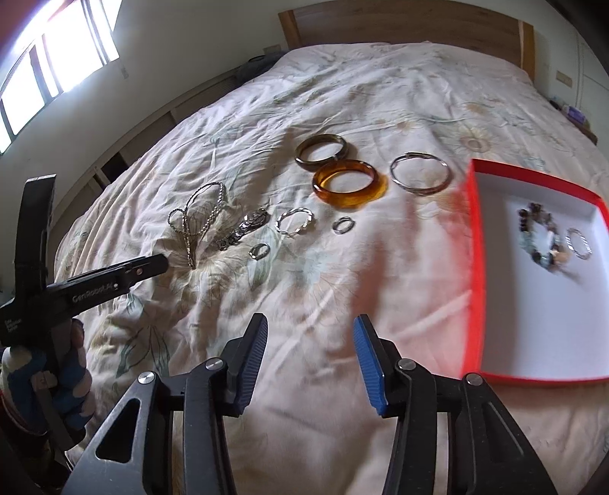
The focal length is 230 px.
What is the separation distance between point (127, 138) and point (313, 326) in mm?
1547

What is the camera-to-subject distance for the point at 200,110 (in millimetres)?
816

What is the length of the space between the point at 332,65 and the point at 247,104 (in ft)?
1.769

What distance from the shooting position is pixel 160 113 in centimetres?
106.9

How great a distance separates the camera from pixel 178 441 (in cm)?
11.8

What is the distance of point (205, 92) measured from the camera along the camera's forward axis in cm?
129.5

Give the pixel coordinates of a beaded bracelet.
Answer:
(540,236)

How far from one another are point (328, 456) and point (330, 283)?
0.130 meters

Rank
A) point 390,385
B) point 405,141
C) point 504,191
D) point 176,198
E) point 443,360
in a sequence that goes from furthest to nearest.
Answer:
point 176,198 > point 405,141 > point 504,191 > point 443,360 > point 390,385

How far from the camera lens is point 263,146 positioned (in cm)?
31.5

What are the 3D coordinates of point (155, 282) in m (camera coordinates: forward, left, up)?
(0.211, 0.166, -0.025)

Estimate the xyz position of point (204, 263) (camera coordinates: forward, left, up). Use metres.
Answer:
(0.232, 0.112, -0.004)

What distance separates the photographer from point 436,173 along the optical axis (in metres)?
0.224

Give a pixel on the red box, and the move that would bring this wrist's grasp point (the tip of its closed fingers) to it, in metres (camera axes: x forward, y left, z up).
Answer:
[475, 266], offset (0.021, -0.128, 0.031)

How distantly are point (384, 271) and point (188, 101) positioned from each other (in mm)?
1781

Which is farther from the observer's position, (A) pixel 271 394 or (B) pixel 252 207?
(B) pixel 252 207

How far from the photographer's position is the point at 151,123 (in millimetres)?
1047

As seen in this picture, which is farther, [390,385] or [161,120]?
[161,120]

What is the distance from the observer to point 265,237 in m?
0.236
